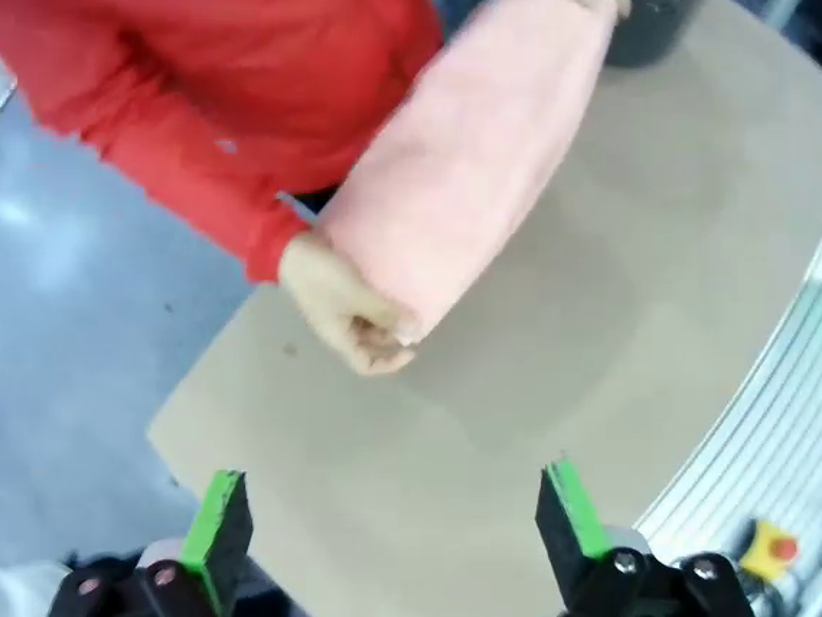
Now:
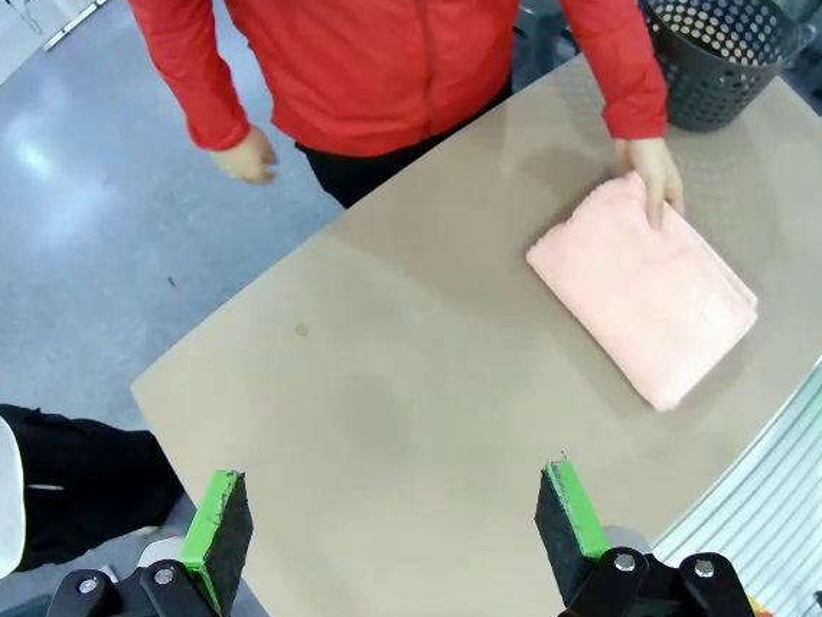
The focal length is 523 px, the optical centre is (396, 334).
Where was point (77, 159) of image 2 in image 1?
[52, 208]
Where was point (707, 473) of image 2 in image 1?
[706, 411]
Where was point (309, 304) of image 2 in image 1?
[291, 322]
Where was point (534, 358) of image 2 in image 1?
[514, 331]
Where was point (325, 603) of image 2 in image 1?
[364, 598]
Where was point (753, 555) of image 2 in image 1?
[773, 478]
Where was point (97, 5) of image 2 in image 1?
hidden
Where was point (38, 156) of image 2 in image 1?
[14, 214]
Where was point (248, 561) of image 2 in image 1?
[287, 572]
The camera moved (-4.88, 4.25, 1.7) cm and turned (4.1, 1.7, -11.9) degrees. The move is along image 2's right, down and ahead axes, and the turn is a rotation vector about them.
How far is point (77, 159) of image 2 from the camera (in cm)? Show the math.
In image 1: (52, 208)
Lens distortion: too large to triangulate
Estimated depth ~ 196.0 cm
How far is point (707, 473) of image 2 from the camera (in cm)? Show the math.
In image 1: (706, 411)
Lens distortion: too large to triangulate
Estimated depth ~ 57.4 cm
